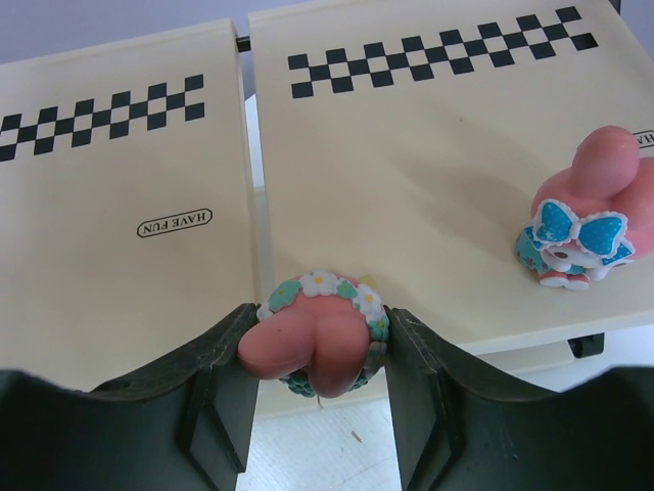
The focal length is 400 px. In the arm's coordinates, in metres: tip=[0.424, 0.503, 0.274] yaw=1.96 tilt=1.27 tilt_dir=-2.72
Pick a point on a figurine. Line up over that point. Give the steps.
Figurine: at (589, 227)
Where the gripper would land: (317, 294)
Offset right in the image ≈ 0.092 m
Offset up in the image ≈ 0.016 m
Image right, in the arm's axes = (cos(yaw), sin(yaw)) = (cos(1.96), sin(1.96)) = (-0.379, 0.925)
Image up, in the arm's axes = (-sin(yaw), cos(yaw)) = (-0.925, -0.379)
Move = offset right × image right + offset up × image up = 0.092 × (-0.379, 0.925) + 0.016 × (-0.925, -0.379) = (-0.050, 0.079) m
Goal = tip + move = (0.424, 0.503) + (-0.050, 0.079) = (0.374, 0.582) m
Distance to move = √((-0.050)² + 0.079²) = 0.093 m
Lined up to begin with (within 0.02 m)? 0.093 ≥ 0.02, so no
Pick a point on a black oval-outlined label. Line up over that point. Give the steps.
Black oval-outlined label: at (198, 217)
Where the gripper would land: (317, 294)
Offset right in the image ≈ -0.066 m
Offset up in the image ≈ 0.053 m
Image right, in the arm's axes = (cos(yaw), sin(yaw)) = (cos(1.96), sin(1.96)) = (-0.379, 0.925)
Image up, in the arm's axes = (-sin(yaw), cos(yaw)) = (-0.925, -0.379)
Move = offset right × image right + offset up × image up = -0.066 × (-0.379, 0.925) + 0.053 × (-0.925, -0.379) = (-0.024, -0.081) m
Goal = tip + move = (0.424, 0.503) + (-0.024, -0.081) = (0.400, 0.422) m
Distance to move = √((-0.024)² + (-0.081)²) = 0.084 m
Lined up to begin with (within 0.02 m)? 0.084 ≥ 0.02, so no
